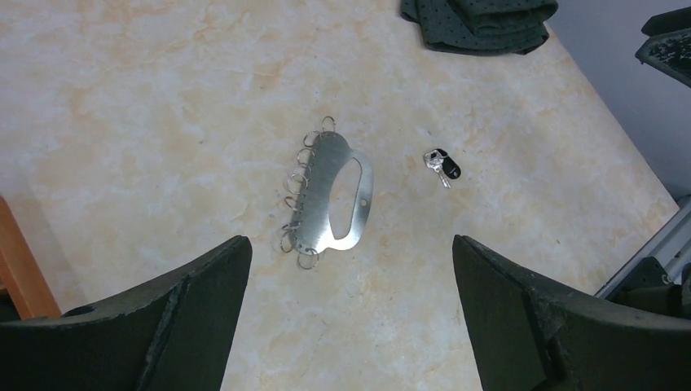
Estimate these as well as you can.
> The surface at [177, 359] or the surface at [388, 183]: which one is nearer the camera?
surface at [177, 359]
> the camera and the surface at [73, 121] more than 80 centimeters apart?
nope
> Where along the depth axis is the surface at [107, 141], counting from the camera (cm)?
34.8
